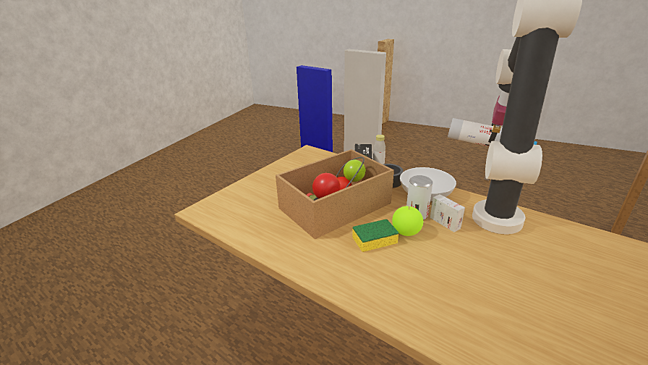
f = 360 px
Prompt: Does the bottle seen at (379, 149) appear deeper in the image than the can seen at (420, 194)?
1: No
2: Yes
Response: 2

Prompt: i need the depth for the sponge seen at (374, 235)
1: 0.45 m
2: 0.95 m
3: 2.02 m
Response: 2

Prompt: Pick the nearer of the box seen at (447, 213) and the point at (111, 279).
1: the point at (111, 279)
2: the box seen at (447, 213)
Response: 2

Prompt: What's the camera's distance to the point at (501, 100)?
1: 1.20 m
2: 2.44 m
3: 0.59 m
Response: 1

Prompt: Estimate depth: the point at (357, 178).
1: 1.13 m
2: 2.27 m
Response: 1

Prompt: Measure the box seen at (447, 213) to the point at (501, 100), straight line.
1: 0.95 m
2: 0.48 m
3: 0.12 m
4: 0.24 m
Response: 2

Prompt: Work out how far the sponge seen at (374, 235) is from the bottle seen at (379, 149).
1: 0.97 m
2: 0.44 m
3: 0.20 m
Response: 2

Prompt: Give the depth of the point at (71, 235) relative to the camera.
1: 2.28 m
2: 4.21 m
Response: 1

